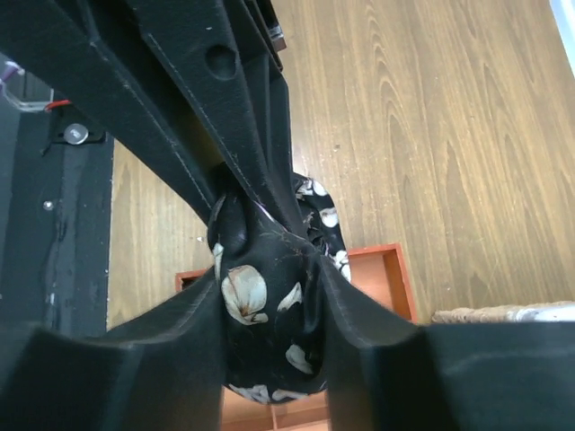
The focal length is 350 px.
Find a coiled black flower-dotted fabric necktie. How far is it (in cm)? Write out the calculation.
Pixel: (266, 267)
Opposite edges: (274, 219), (296, 397)
Size in the image = √((296 − 274)² + (397 − 219)²) = 179 px
True size ≈ 6.1 cm
Depth = focal length × true size / size in the image = 350 × 6.1 / 179 = 11.9 cm
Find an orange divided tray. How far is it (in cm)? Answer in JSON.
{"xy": [378, 265], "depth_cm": 45.2}
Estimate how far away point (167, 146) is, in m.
0.108
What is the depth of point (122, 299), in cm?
42.4
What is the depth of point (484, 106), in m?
0.528
